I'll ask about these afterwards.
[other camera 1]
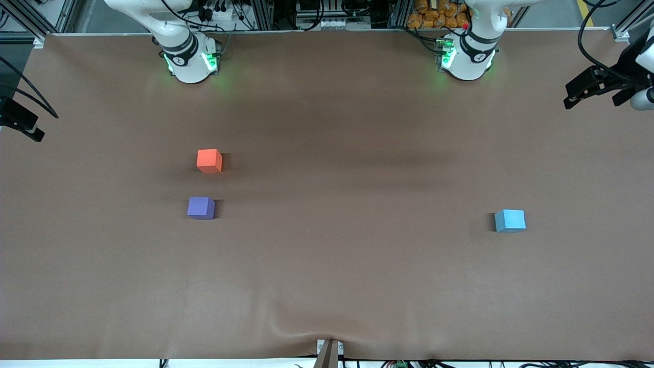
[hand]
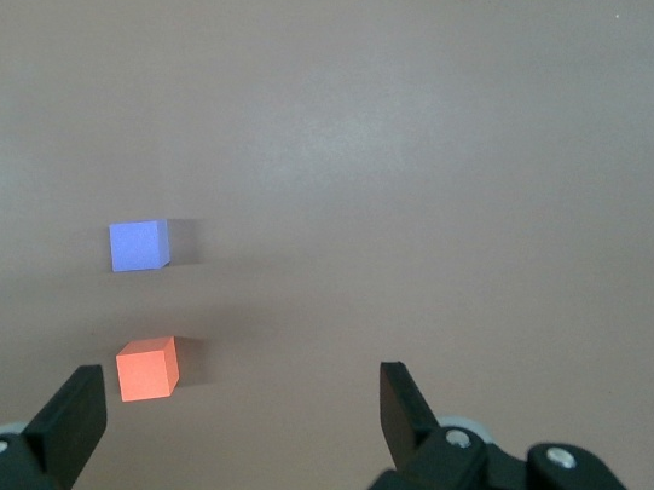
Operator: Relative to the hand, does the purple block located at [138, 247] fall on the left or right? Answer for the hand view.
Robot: Looks like left.
